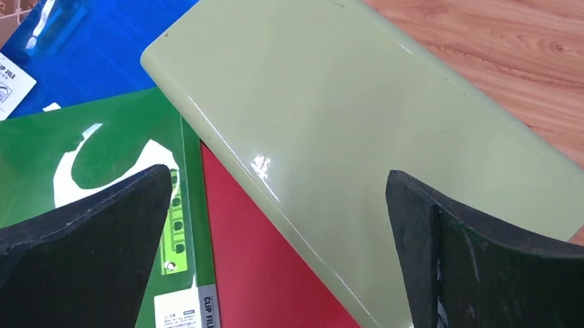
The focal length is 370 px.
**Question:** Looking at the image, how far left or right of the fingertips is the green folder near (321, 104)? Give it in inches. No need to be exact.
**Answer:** The arm's lateral step to align the jaws with the green folder near (321, 104) is 1 in to the right.

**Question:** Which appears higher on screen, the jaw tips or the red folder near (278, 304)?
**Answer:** The jaw tips are higher in the image.

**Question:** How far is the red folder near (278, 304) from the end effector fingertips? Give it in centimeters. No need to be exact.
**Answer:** The straight-line distance between the gripper tips and the red folder near (278, 304) is 24 cm.

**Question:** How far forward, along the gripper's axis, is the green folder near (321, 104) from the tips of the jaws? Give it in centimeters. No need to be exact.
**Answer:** The fingertips would come level with the green folder near (321, 104) after a forward move of 8 cm.

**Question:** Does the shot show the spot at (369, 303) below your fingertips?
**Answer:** Yes.

